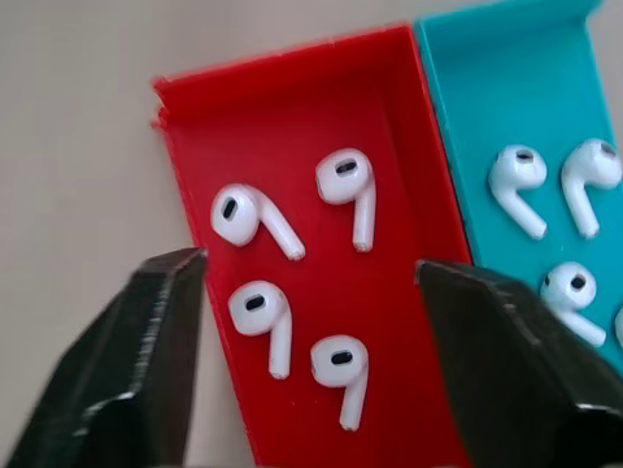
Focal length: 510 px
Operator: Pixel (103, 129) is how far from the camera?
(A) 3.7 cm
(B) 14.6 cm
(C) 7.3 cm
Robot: B
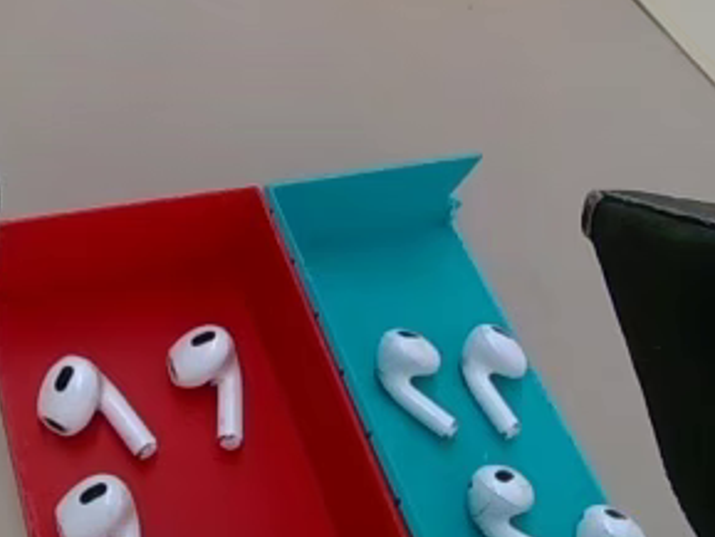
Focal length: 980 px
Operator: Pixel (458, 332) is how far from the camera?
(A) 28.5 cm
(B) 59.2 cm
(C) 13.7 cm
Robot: A
